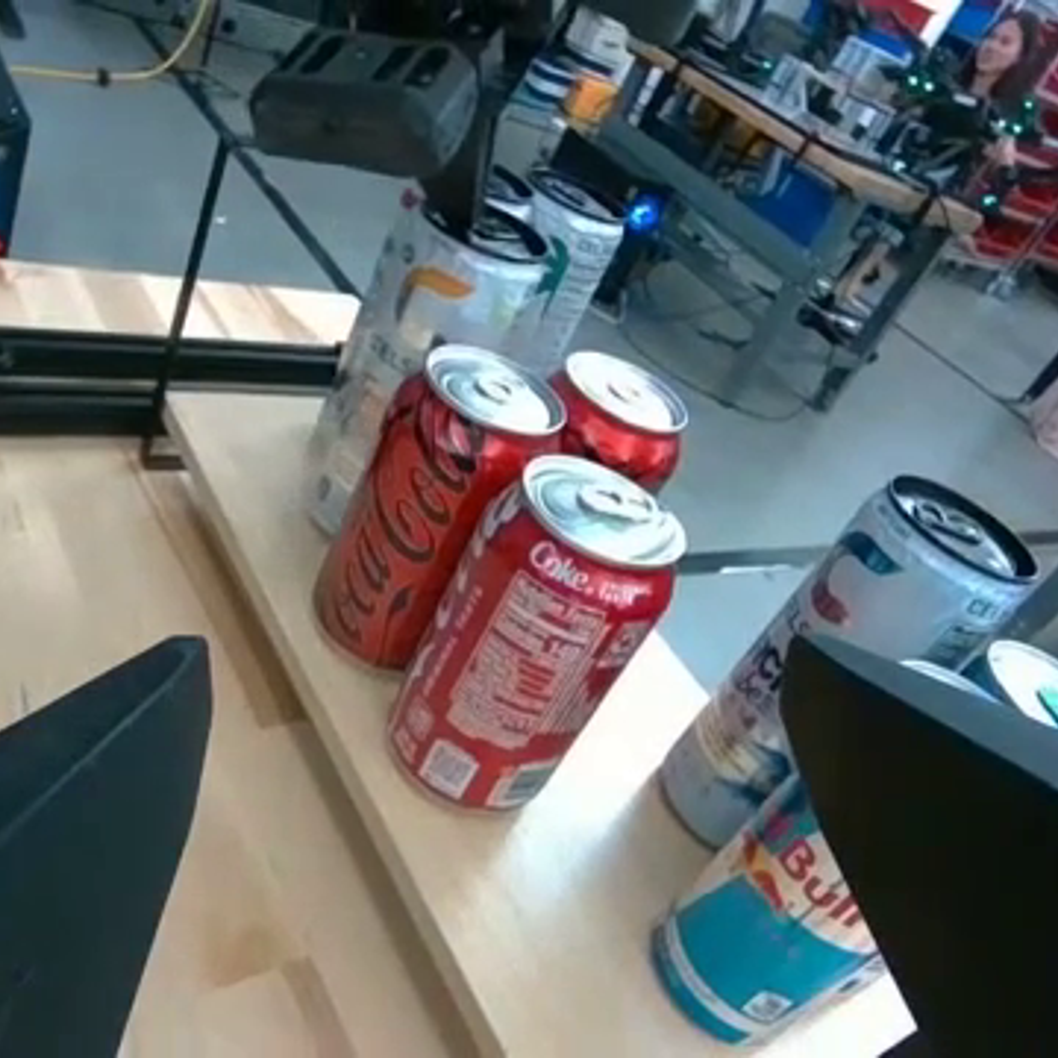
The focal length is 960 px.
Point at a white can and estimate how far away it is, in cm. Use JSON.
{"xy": [451, 289], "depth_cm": 37.4}
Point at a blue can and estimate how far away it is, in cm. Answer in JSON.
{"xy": [765, 950], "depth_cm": 29.1}
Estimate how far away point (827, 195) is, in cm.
321.2
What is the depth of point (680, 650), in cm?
200.4
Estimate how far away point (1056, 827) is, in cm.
6.8
